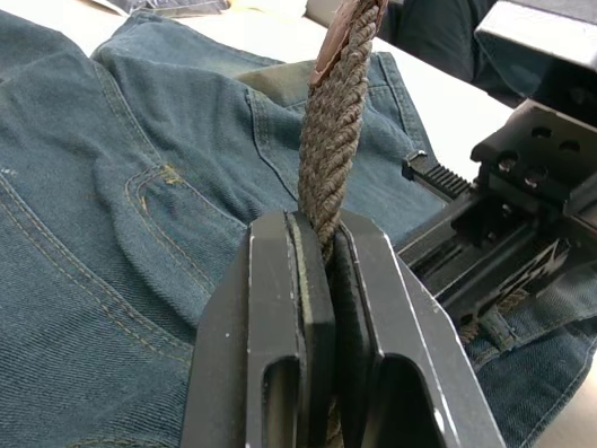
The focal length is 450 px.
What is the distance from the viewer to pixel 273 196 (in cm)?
27.2

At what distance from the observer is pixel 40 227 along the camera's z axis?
18.9cm

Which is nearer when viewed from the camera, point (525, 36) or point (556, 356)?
point (525, 36)

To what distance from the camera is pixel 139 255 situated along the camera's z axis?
0.191 m

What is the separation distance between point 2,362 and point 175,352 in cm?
5.6

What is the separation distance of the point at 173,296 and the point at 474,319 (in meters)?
0.113

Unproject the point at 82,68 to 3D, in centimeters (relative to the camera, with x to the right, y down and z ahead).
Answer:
(-14.0, -10.1, 28.0)

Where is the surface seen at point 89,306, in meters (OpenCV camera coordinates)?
(-0.080, 0.032, 0.167)

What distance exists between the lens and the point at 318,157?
0.275 feet

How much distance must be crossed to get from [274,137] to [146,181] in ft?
0.378

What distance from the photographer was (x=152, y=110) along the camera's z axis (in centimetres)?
27.4

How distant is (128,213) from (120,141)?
6.4 cm

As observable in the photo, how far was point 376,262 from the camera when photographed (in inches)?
2.75

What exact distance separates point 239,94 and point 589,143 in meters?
0.230

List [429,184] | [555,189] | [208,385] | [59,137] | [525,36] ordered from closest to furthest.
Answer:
1. [208,385]
2. [525,36]
3. [555,189]
4. [429,184]
5. [59,137]

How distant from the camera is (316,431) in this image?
0.068 metres

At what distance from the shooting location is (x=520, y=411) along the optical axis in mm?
193

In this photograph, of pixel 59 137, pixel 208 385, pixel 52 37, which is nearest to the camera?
pixel 208 385

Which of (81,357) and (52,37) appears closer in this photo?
(81,357)

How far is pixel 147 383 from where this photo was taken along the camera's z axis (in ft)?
0.494

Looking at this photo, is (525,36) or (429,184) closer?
(525,36)

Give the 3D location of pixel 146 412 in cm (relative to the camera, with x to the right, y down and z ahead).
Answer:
(-4.9, 6.0, 14.0)

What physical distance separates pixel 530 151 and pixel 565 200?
2.0 centimetres
